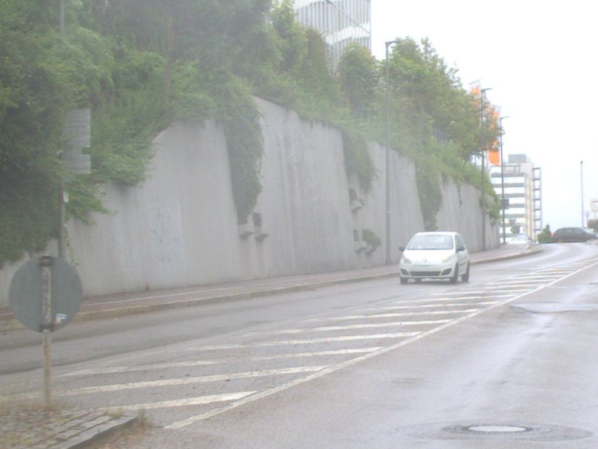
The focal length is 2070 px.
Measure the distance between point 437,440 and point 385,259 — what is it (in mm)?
56795

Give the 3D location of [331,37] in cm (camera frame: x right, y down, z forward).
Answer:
(112, -636, 7124)

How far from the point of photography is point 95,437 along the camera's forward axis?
14401mm

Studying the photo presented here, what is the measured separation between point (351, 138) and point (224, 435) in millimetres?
54087

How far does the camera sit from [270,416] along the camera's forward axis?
1800 cm

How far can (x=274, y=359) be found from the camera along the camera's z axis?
2550 centimetres

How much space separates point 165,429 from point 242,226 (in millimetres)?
40138

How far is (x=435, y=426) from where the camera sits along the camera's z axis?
54.4 feet

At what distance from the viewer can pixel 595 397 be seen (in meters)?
19.6

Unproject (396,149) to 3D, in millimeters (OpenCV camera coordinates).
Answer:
(3625, -2773, 76809)

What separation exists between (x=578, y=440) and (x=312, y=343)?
13.5 m

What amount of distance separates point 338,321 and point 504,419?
58.0 feet

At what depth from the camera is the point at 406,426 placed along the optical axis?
1649 centimetres

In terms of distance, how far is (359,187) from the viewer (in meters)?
70.0

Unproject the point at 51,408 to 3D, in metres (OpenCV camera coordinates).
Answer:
(-1.94, 1.44, 16.41)

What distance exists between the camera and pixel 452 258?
58513 millimetres

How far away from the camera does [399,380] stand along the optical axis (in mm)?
22213
